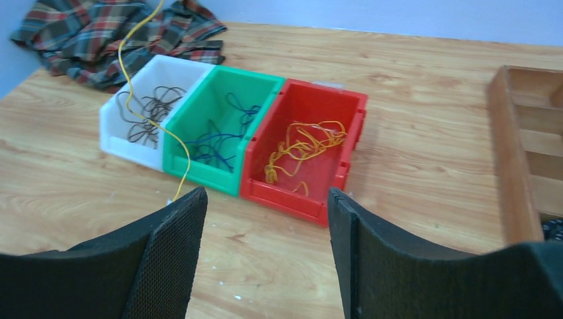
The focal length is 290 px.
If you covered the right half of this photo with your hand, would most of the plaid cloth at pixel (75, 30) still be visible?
yes
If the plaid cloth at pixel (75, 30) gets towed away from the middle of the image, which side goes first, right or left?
left
